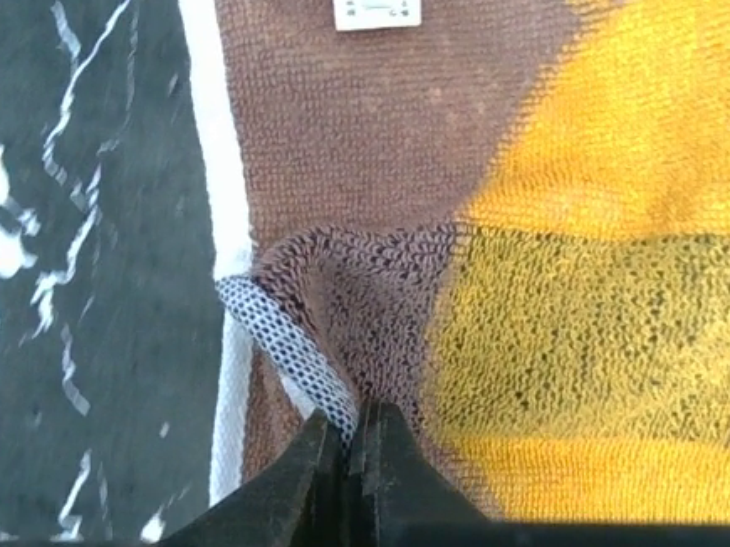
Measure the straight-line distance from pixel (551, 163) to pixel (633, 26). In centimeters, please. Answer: About 2.8 cm.
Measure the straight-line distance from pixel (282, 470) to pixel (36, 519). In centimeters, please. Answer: About 9.9 cm.
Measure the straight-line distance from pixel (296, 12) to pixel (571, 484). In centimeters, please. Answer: About 10.5 cm.
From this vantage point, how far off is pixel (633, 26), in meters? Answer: About 0.135 m.
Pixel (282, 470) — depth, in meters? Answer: About 0.101 m.
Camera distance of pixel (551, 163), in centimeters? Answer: About 13.8 cm.
